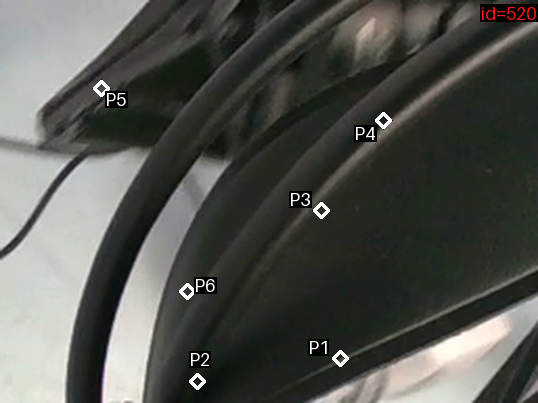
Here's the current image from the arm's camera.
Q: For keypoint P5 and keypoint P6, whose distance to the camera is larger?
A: That would be keypoint P5.
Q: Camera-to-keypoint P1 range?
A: The depth is 111 mm.
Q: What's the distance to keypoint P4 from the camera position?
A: I'd say 116 mm.
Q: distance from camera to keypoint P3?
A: Roughly 115 mm from the viewpoint.
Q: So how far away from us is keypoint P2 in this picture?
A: I'd estimate 113 mm.
